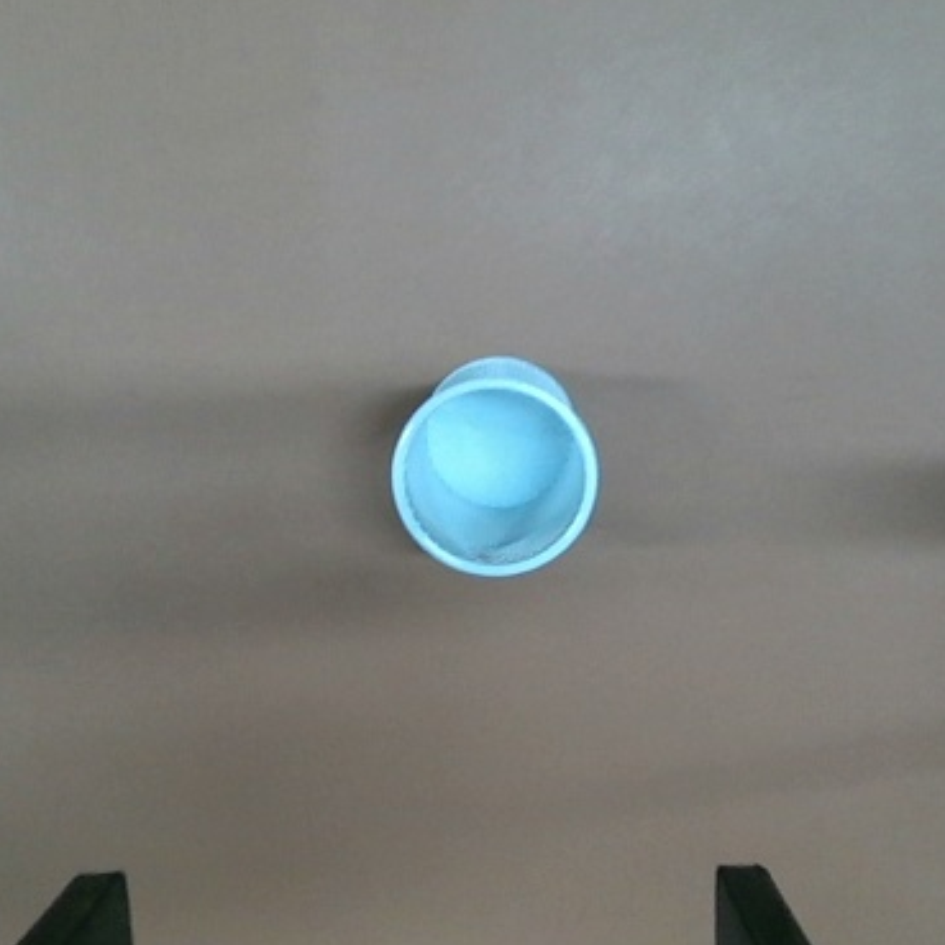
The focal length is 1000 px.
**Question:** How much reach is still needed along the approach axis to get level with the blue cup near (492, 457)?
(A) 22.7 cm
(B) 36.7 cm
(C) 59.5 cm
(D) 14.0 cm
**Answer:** (B) 36.7 cm

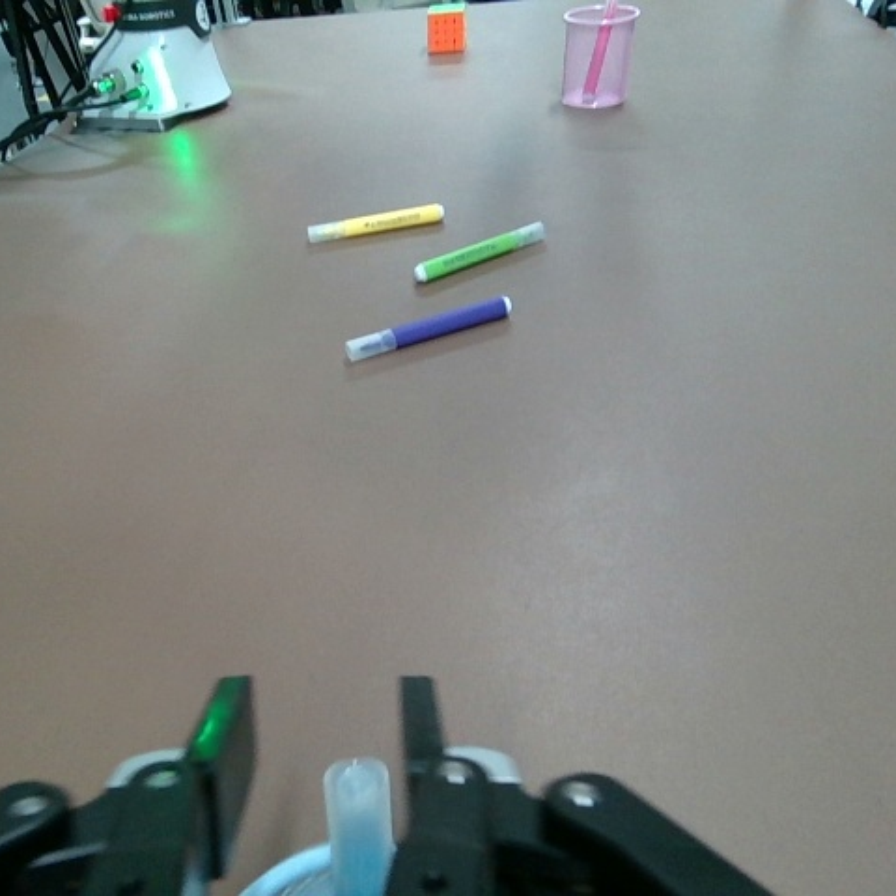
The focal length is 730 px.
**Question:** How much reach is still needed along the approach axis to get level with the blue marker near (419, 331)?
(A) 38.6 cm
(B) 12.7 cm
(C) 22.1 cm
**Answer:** (A) 38.6 cm

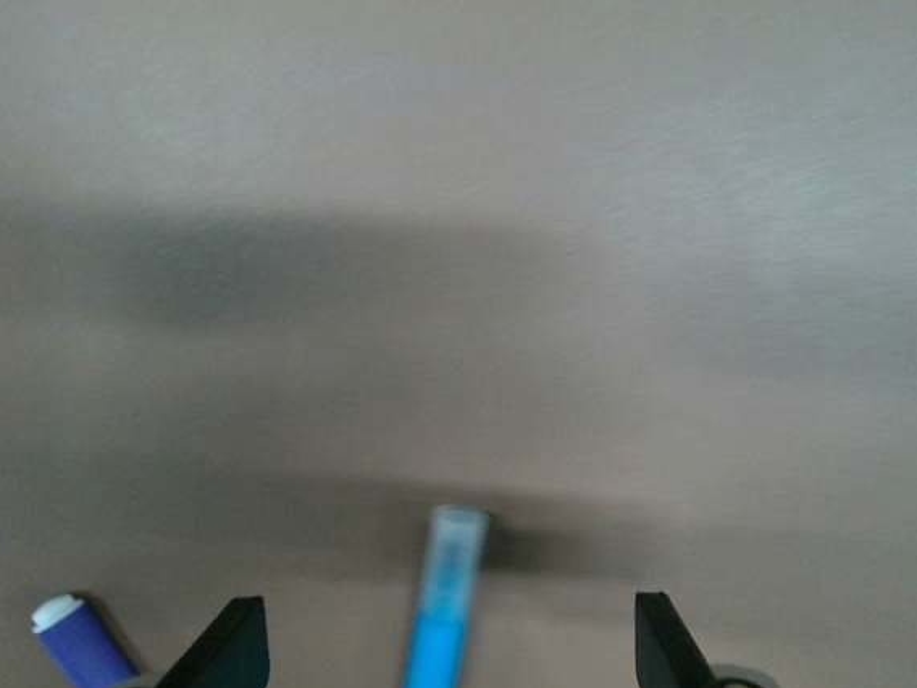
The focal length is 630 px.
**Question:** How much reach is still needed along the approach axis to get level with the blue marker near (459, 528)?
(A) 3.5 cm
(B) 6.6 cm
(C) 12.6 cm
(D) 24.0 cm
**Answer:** (A) 3.5 cm

